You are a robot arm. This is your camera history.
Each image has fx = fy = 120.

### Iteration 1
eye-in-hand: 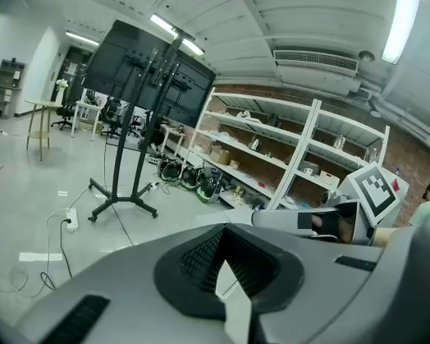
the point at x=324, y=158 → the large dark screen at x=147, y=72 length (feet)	8.4

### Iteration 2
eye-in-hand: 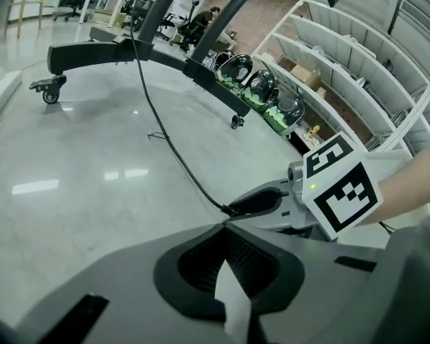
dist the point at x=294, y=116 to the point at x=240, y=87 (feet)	2.3
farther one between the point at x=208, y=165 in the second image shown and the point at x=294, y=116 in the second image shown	point at x=294, y=116 in the second image shown
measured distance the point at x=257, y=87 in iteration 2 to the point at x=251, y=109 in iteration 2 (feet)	0.8
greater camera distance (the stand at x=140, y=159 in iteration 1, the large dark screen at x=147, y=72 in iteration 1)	stand
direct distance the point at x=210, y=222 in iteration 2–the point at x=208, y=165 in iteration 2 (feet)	0.4
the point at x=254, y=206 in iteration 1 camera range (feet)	6.8
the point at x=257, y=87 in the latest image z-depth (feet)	3.6
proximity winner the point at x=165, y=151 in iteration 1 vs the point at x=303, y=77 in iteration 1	point at x=303, y=77 in iteration 1
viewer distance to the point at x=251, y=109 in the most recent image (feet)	4.0
